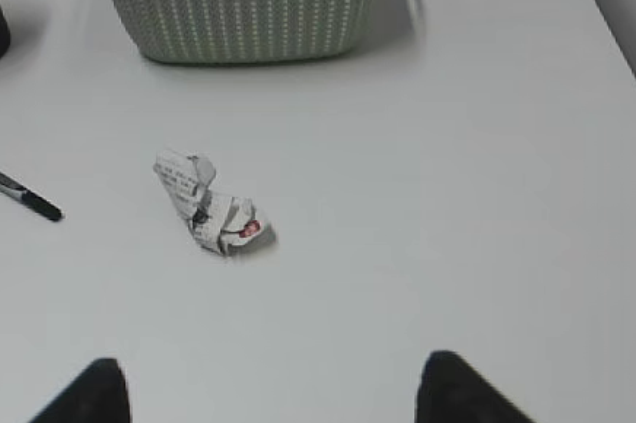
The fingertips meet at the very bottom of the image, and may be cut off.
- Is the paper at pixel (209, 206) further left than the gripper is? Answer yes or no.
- Yes.
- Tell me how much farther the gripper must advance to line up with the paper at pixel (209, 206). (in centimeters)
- 29.9 cm.
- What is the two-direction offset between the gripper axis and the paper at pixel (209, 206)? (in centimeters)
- Left: 3.4 cm, down: 7.0 cm.
